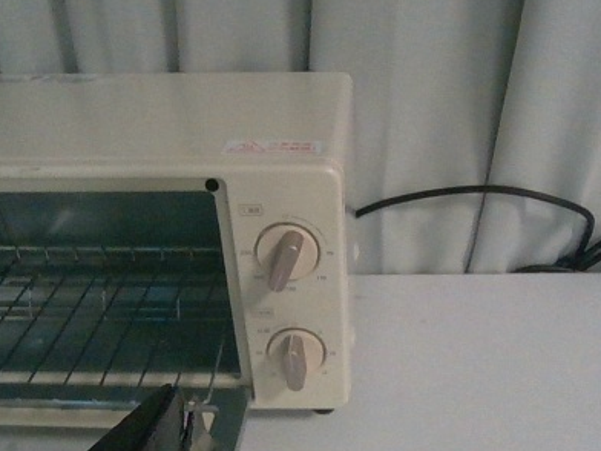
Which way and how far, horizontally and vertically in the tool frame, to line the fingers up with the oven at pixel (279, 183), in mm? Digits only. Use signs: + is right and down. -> (-50, 62)
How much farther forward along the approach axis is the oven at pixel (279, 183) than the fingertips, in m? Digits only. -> 0.225
